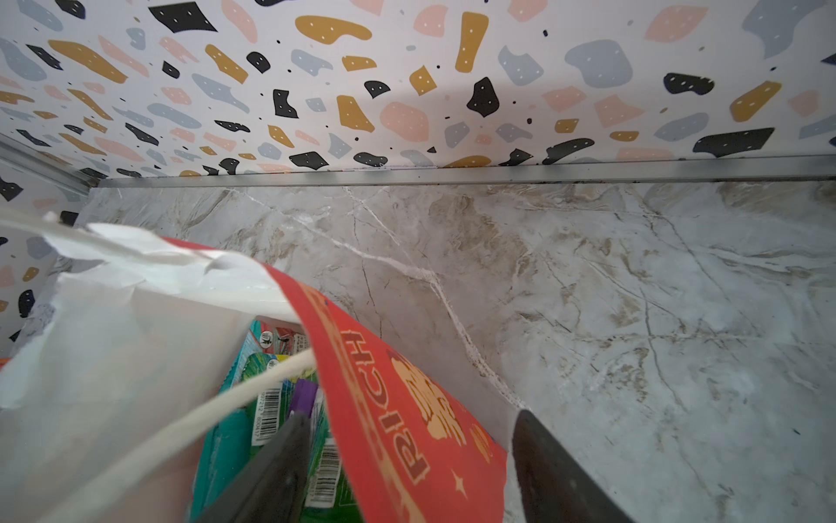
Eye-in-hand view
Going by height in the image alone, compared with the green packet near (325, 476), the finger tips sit higher.
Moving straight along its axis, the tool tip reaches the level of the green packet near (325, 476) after 6.4 cm.
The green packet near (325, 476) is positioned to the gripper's left.
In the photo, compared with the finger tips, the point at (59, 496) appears lower.
